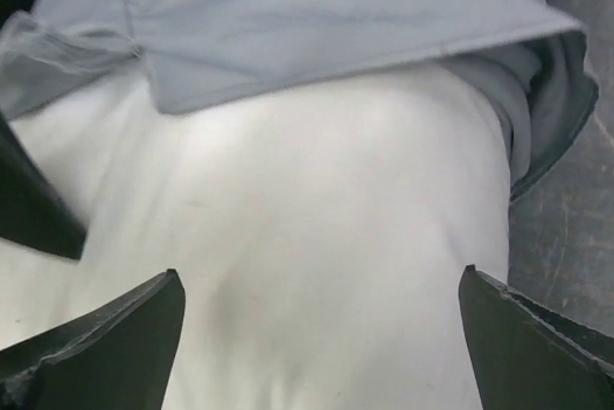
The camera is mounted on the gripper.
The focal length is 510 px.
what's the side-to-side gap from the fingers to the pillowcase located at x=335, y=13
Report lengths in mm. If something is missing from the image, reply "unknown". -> right by 6 mm
